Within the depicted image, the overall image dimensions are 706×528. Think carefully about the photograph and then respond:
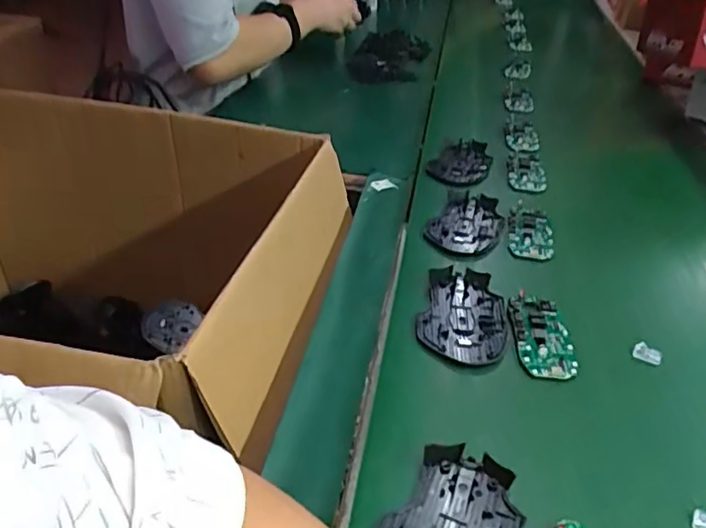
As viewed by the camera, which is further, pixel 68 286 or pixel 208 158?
pixel 68 286

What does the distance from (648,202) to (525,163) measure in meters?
0.199

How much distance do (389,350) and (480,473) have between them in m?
0.125

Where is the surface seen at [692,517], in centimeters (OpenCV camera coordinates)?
(20.8, 15.5, 36.2)

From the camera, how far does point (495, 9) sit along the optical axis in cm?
136.6

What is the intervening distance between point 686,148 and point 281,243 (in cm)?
65.1

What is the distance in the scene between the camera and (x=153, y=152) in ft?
2.053

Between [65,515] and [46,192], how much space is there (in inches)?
23.09

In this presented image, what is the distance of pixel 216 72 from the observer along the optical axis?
0.713 m

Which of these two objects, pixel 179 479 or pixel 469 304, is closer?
pixel 179 479

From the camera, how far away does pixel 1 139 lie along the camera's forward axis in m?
0.639

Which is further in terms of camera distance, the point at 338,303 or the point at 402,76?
the point at 402,76

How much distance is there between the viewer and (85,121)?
1.956 ft

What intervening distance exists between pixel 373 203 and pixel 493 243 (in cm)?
13.1

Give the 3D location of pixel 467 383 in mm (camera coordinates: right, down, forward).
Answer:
(85, 89, 438)

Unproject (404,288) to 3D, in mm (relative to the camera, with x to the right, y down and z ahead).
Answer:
(47, 22, 536)

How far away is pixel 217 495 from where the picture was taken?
0.243 metres

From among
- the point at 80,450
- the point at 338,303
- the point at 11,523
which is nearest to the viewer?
the point at 11,523

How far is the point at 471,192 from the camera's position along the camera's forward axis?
2.162 ft

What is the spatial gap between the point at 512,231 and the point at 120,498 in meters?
0.466

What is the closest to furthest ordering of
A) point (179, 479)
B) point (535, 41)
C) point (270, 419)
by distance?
1. point (179, 479)
2. point (270, 419)
3. point (535, 41)

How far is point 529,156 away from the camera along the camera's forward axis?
2.389 ft

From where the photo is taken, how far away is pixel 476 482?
37.1 cm
